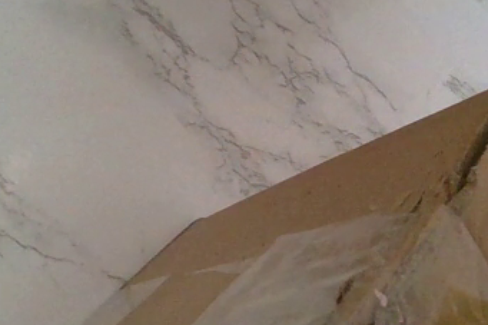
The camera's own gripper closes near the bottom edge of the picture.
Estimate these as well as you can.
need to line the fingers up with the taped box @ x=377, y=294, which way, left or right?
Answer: Right.
